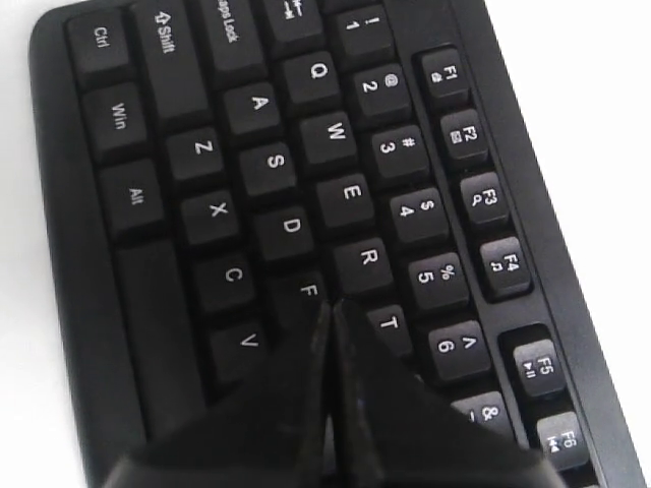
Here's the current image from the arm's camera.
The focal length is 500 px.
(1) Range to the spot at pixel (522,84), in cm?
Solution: 16.9
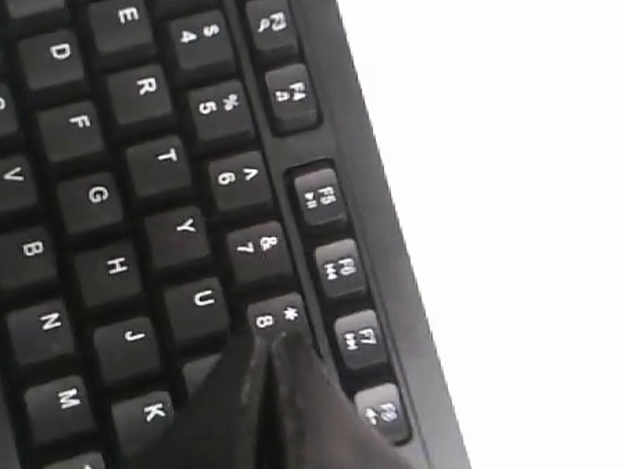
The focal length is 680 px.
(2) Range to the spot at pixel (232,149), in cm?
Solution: 17.8
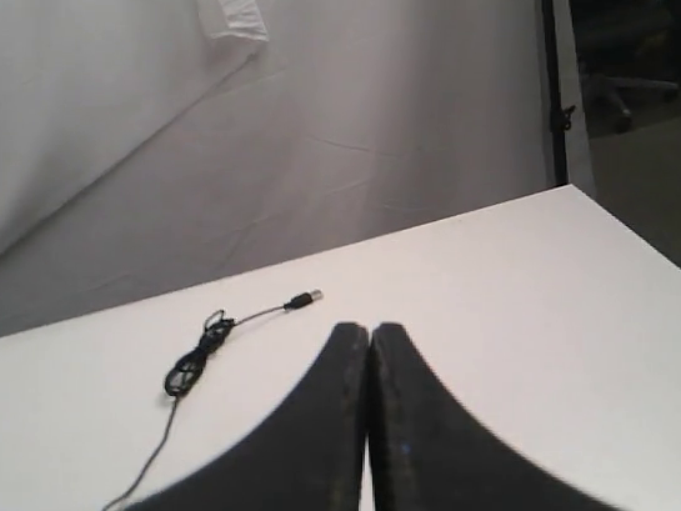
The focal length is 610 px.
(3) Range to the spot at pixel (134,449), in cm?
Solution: 49.0
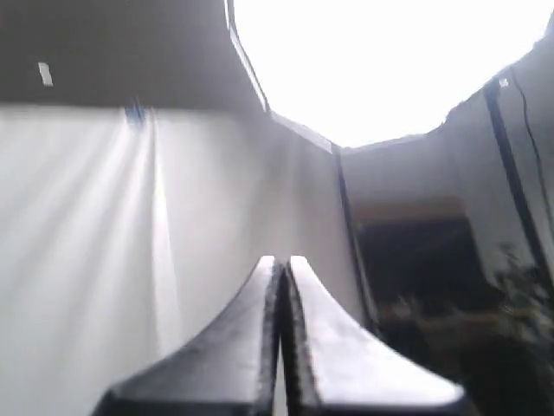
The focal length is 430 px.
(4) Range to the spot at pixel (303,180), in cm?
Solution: 170.2
